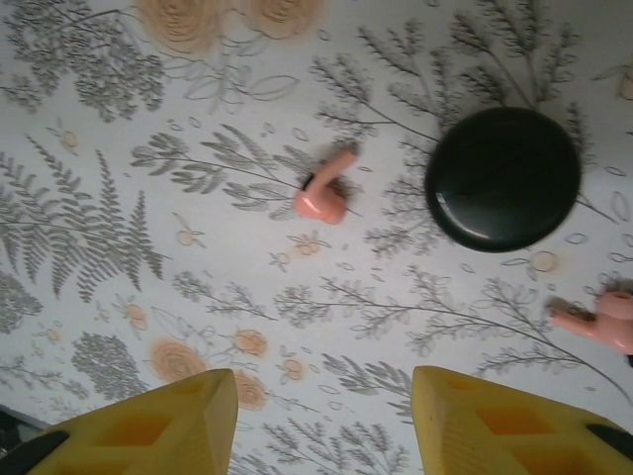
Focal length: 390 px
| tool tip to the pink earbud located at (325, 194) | 0.078 meters |
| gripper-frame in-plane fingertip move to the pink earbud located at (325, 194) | 0.002 meters right, then 0.023 meters up |
